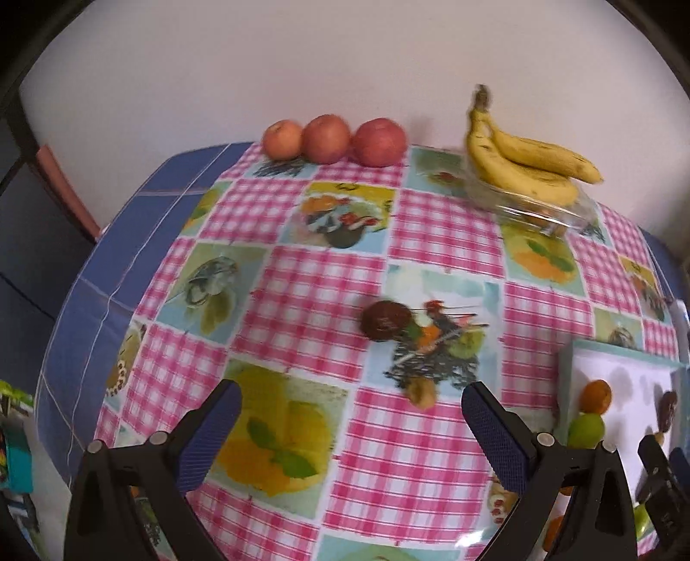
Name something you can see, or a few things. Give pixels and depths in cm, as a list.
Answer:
- round dark fruit (385, 320): 20.5 cm
- checked table (302, 302): 25.1 cm

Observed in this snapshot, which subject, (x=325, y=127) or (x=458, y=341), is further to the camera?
(x=325, y=127)

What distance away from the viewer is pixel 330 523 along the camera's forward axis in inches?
6.10

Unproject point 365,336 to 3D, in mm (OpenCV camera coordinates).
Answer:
(14, 29, 230)

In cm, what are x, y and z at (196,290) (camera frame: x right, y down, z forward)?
(-17.6, -1.5, 26.9)

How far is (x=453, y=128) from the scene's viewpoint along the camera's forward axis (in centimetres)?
33.6

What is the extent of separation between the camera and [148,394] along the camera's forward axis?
8.35 inches

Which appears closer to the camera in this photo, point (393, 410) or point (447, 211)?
point (393, 410)

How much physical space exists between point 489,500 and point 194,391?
28.4 cm

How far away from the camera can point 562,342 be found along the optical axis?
203 mm

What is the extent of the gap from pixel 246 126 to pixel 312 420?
525mm

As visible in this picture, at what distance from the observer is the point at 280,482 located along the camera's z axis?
0.571 feet

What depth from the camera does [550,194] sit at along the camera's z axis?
0.223 metres

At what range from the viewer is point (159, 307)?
26.3cm

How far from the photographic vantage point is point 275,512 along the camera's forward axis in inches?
6.30

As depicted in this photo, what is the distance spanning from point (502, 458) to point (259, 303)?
0.789 feet

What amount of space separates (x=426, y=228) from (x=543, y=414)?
22.9cm

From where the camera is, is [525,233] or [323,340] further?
[525,233]
